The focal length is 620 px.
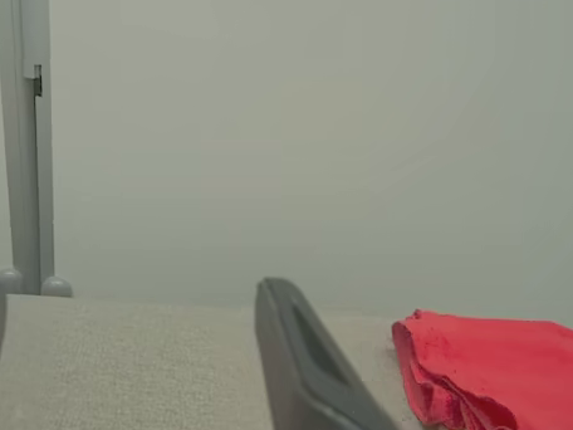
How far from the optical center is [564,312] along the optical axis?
863 mm

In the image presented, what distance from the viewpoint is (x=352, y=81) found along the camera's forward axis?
28.69 inches

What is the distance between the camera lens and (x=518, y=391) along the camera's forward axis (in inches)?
14.17

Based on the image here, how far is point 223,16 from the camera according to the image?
68.4cm

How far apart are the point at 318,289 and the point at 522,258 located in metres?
0.239

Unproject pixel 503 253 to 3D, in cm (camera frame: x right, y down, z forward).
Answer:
(24.8, 4.7, 82.5)

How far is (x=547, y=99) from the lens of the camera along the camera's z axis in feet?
2.523

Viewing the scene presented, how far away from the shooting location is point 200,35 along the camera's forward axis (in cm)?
68.6

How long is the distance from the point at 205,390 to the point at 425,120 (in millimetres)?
491

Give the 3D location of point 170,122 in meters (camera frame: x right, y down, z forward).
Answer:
(-0.134, -0.108, 0.712)

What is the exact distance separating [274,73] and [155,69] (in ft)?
0.434

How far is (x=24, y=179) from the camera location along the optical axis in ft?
2.376

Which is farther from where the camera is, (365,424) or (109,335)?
(109,335)

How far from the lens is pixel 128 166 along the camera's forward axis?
0.722m

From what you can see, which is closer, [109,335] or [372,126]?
[109,335]

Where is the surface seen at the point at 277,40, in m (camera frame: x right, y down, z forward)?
(-0.014, -0.189, 0.702)

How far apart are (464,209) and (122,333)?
1.657ft

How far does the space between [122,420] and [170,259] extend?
46.4 centimetres

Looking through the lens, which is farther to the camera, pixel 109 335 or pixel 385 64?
pixel 385 64

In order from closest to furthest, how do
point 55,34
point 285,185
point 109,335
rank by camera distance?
point 109,335, point 55,34, point 285,185

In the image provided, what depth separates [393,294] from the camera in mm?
826

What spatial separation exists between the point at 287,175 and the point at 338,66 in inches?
5.21

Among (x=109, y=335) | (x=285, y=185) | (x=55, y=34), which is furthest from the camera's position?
(x=285, y=185)
